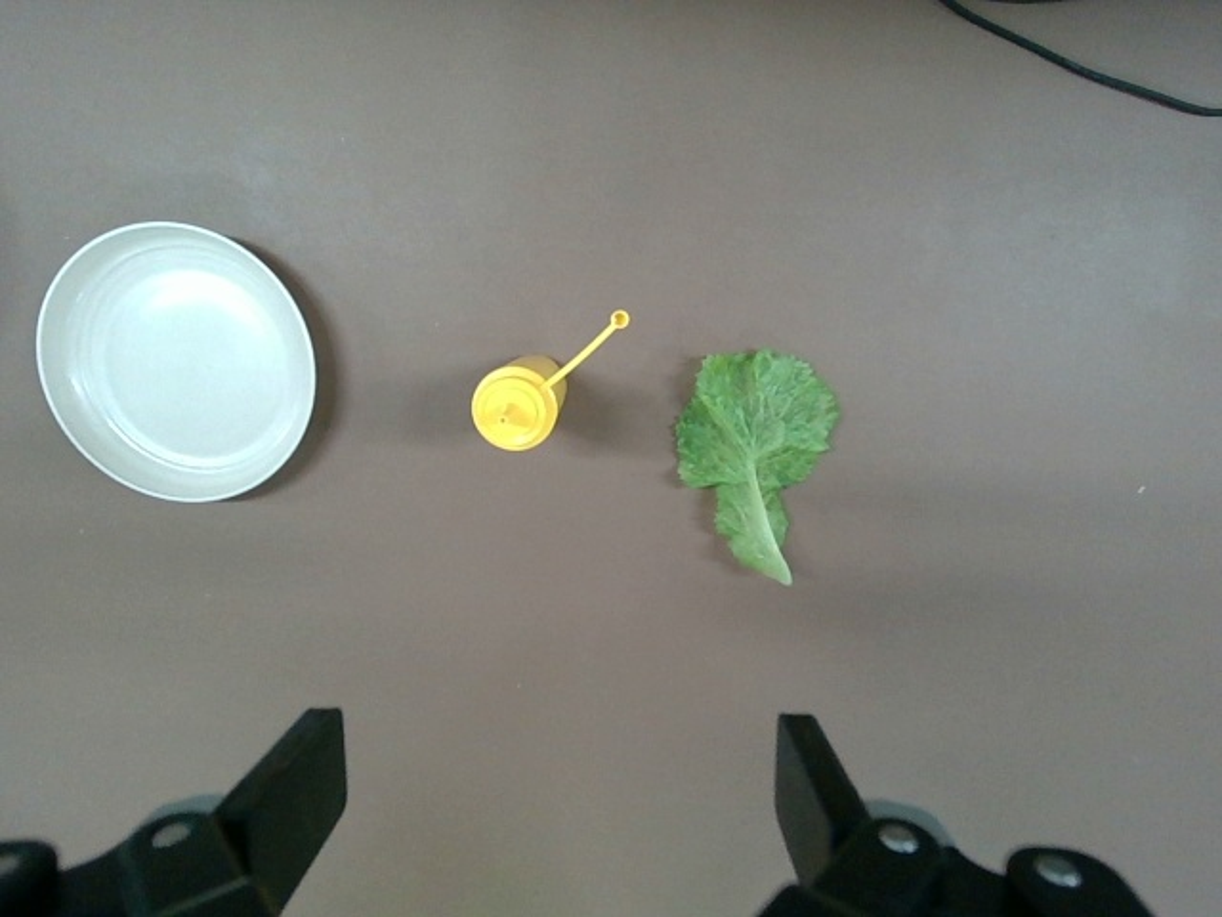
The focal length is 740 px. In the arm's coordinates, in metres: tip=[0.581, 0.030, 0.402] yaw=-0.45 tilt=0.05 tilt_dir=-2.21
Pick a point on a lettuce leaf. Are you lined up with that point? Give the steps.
Lettuce leaf: pixel (753, 430)
Spot straight below the gripper: (601, 452)
Error right in the picture ≈ 0.111 m
Error up in the picture ≈ 0.018 m
Picture right, in the arm's axes = (cos(yaw), sin(yaw)) = (cos(-0.45), sin(-0.45)) = (0.900, -0.435)
Picture up, in the arm's axes = (-sin(yaw), cos(yaw)) = (0.435, 0.900)
Move = error right × picture right + error up × picture up = 0.111 × (0.900, -0.435) + 0.018 × (0.435, 0.900) = (0.108, -0.032) m
New position = tip + move = (0.581, 0.030) + (0.108, -0.032) = (0.689, -0.002) m
Length of the move = √(0.108² + (-0.032)²) = 0.113 m
Lined up (within 0.02 m)? 0.113 ≥ 0.02, so no
